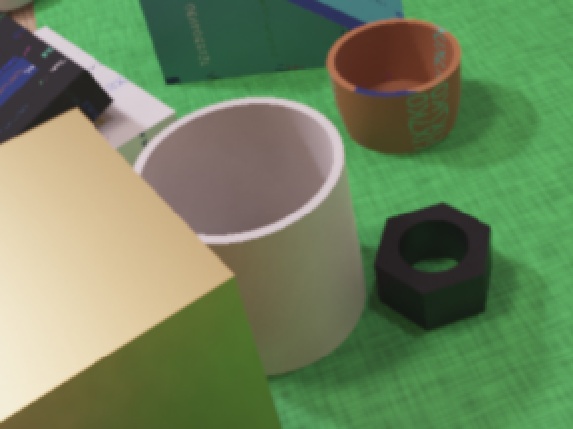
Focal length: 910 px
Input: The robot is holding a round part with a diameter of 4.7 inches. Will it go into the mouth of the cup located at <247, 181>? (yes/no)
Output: No
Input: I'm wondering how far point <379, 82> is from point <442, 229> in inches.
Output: About 4.4 inches
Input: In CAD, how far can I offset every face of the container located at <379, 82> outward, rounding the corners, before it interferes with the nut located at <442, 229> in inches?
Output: About 2.0 inches
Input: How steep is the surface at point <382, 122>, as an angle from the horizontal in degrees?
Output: About 86 deg
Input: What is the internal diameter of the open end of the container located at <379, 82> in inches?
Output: About 2.0 inches
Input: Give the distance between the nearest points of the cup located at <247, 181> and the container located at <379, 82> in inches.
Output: About 1.9 inches
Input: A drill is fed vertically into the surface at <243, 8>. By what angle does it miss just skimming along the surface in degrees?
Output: About 0 deg
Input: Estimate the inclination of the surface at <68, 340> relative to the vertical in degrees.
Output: About 90 deg
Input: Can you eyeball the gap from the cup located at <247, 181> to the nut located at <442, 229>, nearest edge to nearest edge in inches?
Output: About 0.2 inches
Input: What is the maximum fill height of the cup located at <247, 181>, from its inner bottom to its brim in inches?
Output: About 2.5 inches
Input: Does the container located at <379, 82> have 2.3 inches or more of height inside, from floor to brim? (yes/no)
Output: No
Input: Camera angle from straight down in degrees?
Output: About 46 deg
